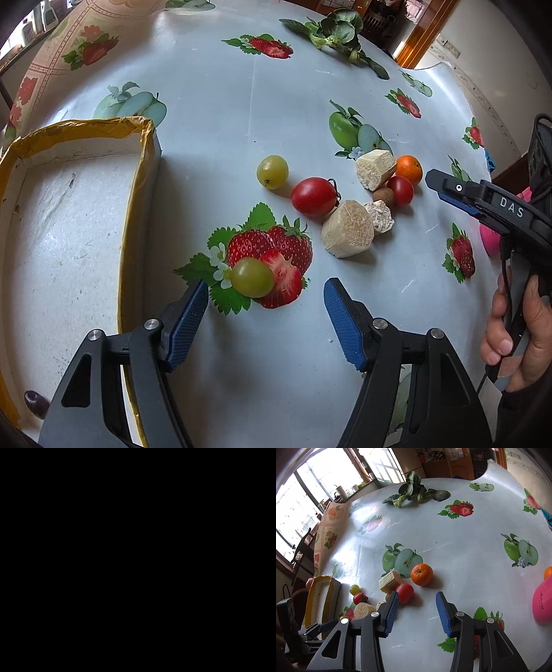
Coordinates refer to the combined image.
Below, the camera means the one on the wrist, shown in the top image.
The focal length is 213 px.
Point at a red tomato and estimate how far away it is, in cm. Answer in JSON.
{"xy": [314, 196], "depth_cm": 14.5}
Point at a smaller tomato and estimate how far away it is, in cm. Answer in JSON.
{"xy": [400, 190], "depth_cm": 17.1}
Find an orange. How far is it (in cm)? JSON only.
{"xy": [409, 169], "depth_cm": 18.4}
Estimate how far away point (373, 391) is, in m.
0.042
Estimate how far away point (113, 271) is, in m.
0.115
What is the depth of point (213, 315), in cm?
12.4
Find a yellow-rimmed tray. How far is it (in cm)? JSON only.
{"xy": [137, 193], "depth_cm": 10.2}
